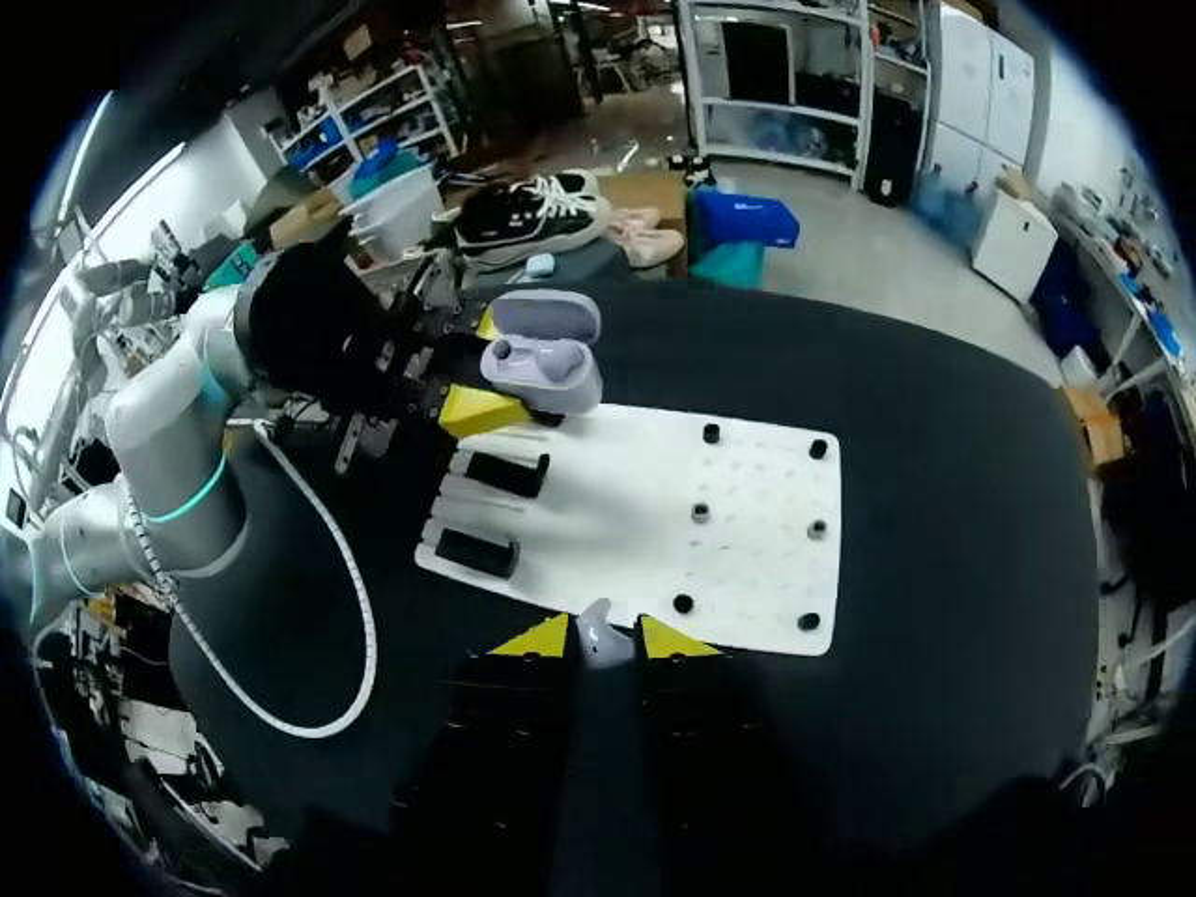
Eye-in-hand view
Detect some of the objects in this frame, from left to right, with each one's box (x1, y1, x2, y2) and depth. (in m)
1. white plastic bin: [340, 166, 443, 262]; 1.202 m
2. white plastic board: [415, 406, 841, 656]; 0.247 m
3. black and white sneaker: [456, 178, 611, 269]; 0.590 m
4. cardboard box: [600, 172, 688, 278]; 0.965 m
5. pink shoe: [607, 226, 684, 269]; 0.752 m
6. pink shoe: [613, 207, 660, 230]; 0.821 m

